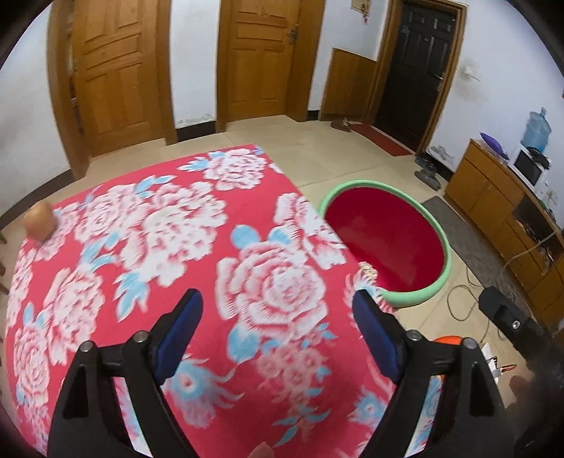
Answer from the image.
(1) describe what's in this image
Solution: A black gripper is held over a table with a red floral cloth, with a round green-rimmed bin beyond it and wooden doors, a dark door and a wooden cabinet in the room behind.
(2) I'm trying to tell which is farther from the camera, the red floral cloth at pixel x=169, y=226 or the bin at pixel x=388, y=233.
Solution: bin
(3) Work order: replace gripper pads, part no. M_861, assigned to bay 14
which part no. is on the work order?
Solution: The part number is M_861.
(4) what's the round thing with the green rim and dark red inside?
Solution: A round bin or tub
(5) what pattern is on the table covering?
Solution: It has a floral print with pale pink-white and light blue flowers on red.
